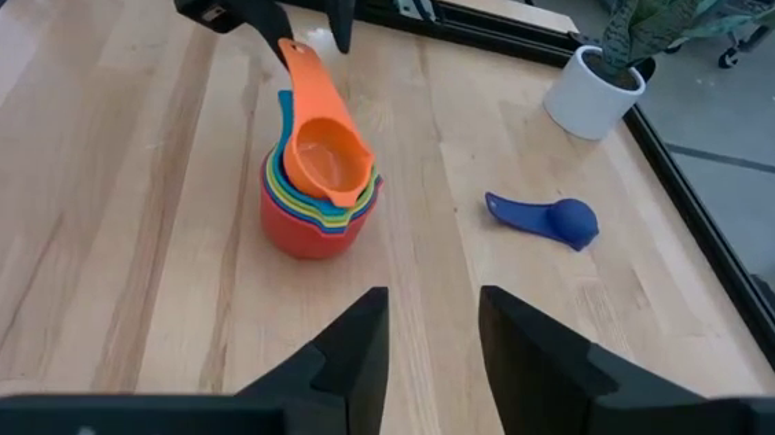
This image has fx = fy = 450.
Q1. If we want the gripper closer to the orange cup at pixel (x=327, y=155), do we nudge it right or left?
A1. left

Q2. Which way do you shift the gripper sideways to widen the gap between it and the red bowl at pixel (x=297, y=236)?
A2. right

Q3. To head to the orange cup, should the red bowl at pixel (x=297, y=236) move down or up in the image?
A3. up

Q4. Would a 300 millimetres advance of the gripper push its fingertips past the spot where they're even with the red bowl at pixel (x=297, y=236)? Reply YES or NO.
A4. YES

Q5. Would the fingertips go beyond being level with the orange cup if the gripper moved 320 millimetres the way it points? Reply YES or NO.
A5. YES

